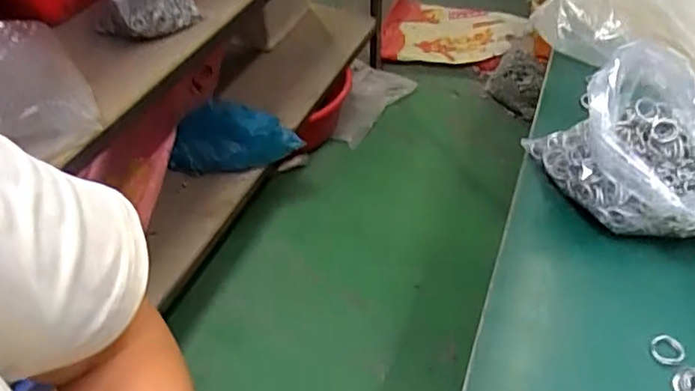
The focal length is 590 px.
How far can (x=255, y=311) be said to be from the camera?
4.370 ft

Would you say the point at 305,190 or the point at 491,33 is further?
the point at 491,33

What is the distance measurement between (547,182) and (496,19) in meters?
1.364

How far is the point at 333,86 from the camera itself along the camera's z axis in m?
1.394

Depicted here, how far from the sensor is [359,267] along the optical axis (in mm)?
1352

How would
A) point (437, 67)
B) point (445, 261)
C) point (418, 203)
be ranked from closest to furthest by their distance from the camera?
1. point (445, 261)
2. point (418, 203)
3. point (437, 67)

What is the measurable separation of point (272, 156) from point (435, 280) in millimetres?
441

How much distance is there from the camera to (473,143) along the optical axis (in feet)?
5.212

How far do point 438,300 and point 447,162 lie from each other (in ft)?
1.477

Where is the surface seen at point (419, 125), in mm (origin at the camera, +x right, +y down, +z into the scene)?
(201, -197, 1662)

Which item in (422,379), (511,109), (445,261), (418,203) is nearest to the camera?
(422,379)

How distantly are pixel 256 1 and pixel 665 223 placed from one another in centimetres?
72.6

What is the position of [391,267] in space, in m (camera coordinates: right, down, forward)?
(0.099, 0.164, 1.339)

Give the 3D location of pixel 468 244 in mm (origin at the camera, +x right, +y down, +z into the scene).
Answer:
(268, 109, 1310)

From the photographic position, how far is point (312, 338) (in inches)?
50.32

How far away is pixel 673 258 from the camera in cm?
48.4

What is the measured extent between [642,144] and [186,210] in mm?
955

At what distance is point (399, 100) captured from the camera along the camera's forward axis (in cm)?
171.0

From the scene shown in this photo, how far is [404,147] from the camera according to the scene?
161.3 centimetres

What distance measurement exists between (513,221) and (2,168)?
39.8 centimetres

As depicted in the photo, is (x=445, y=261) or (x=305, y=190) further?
(x=305, y=190)

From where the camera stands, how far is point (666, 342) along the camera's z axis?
42.6 centimetres

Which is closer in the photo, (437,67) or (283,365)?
(283,365)
